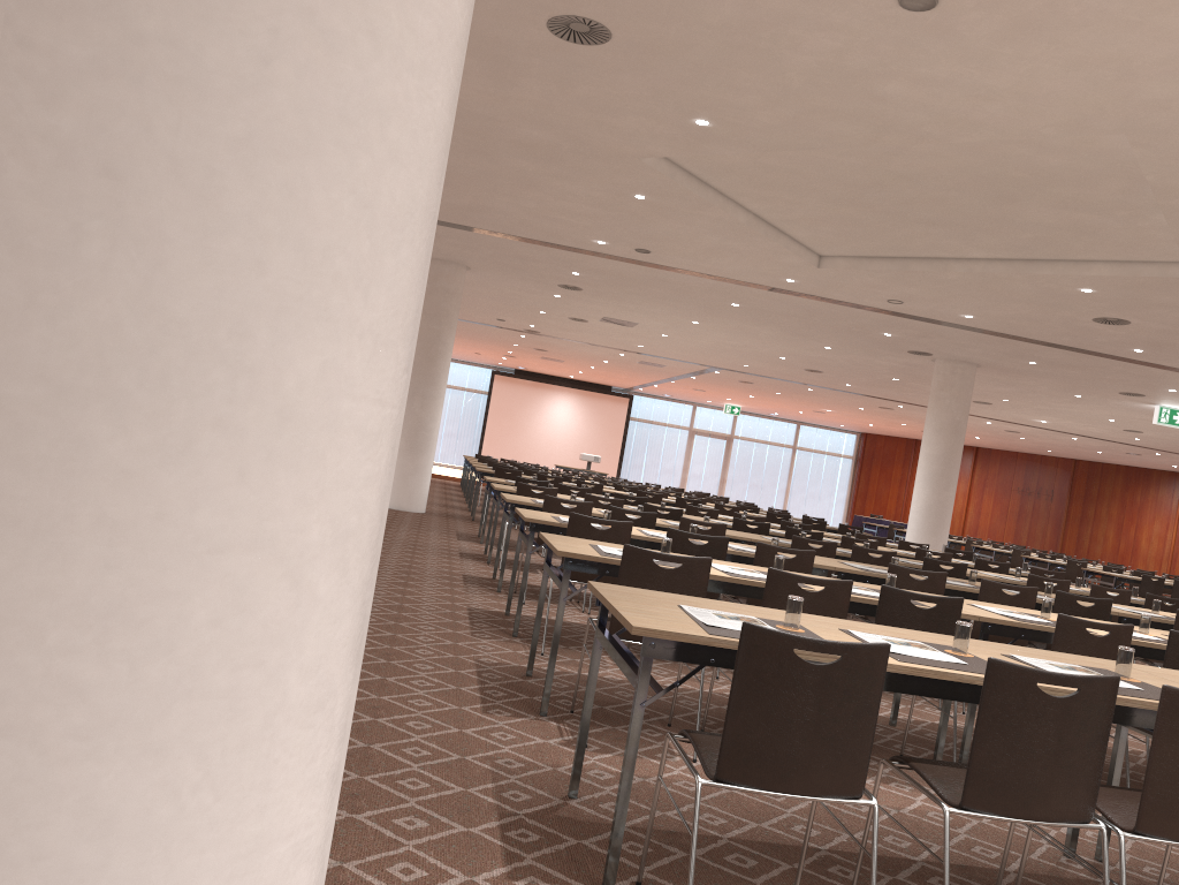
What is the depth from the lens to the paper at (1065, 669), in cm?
371.8
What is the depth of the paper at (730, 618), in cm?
352.9
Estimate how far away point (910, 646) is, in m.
3.616
